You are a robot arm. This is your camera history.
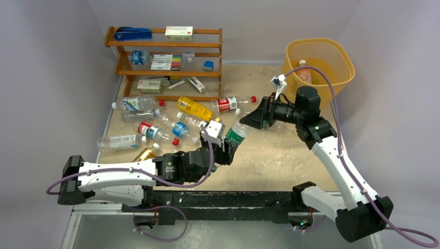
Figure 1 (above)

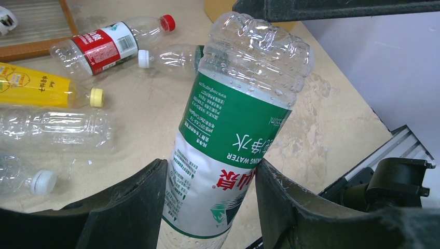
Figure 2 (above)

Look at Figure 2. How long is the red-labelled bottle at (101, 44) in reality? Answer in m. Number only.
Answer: 0.223
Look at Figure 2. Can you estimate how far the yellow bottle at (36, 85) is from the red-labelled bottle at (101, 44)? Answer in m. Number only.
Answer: 0.113
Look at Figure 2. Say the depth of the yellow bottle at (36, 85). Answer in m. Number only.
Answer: 0.315
